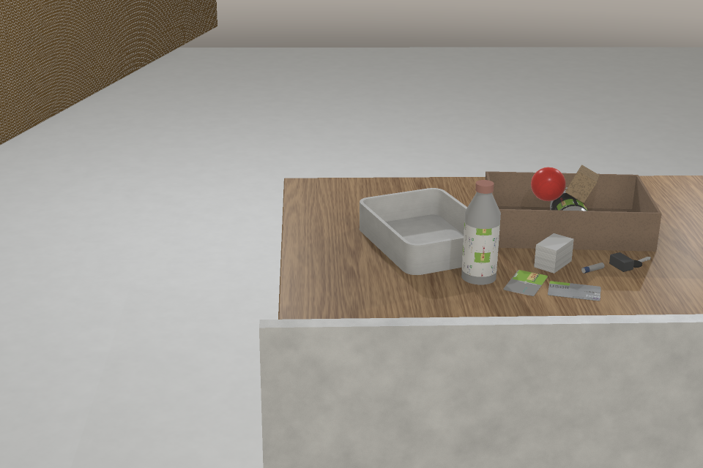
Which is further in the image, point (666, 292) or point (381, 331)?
point (666, 292)

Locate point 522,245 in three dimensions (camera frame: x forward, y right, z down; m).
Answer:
(1.930, 0.313, 0.021)

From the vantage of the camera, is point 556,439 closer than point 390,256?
Yes

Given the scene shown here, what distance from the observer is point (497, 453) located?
51.47 inches

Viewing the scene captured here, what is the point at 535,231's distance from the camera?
1.917m

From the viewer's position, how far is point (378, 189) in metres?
2.195

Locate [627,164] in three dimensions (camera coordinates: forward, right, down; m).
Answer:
(4.501, 1.179, -0.299)

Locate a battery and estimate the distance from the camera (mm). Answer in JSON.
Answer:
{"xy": [592, 268], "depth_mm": 1839}

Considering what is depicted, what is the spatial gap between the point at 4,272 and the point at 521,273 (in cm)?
219.1

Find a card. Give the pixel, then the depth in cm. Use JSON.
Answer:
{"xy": [574, 290], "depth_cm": 177.4}

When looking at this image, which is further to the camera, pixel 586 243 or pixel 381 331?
pixel 586 243

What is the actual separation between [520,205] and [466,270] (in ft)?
1.194

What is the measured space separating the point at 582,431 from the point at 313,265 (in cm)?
68.4

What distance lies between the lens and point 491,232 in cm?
175.5

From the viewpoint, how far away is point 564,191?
6.601 ft

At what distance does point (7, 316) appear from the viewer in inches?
126.03

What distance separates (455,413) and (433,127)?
3.735m

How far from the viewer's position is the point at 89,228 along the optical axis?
3.817m

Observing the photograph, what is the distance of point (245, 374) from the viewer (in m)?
2.905
